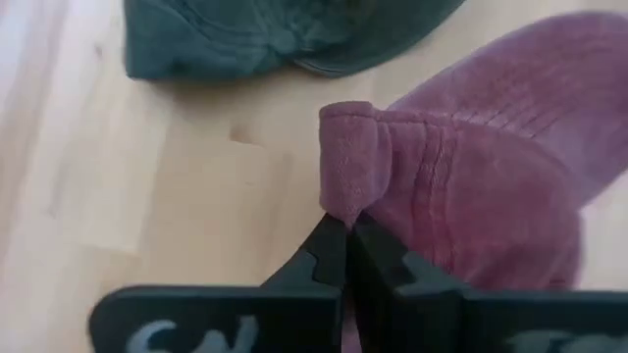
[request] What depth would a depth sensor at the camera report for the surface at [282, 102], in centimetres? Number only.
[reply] 23.3
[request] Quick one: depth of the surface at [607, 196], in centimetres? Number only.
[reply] 23.3
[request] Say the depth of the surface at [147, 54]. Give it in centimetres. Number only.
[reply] 18.4
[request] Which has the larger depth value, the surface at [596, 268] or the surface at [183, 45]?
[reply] surface at [596, 268]
